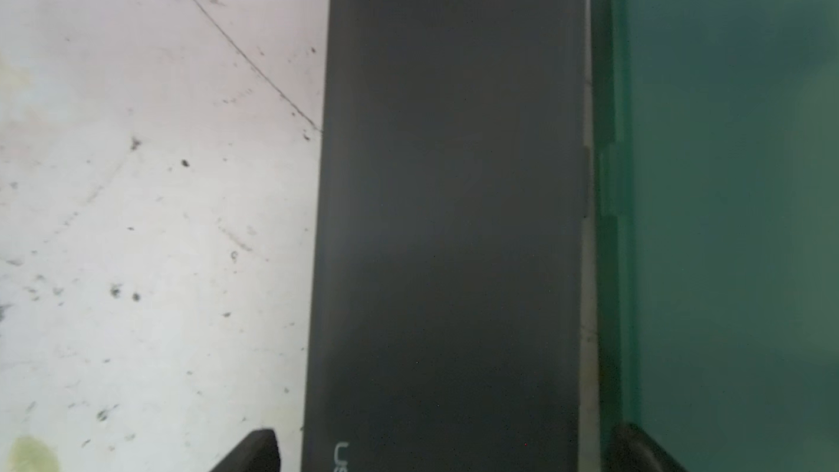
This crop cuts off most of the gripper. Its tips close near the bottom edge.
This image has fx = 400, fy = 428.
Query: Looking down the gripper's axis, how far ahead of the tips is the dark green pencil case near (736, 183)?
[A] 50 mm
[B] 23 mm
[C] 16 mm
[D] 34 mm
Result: [D]
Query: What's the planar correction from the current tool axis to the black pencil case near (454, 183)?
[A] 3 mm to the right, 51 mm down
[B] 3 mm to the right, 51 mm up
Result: [B]
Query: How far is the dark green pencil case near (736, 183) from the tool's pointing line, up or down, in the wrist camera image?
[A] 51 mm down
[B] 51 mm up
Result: [B]
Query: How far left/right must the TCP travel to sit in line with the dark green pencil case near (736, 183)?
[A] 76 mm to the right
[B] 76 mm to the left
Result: [A]
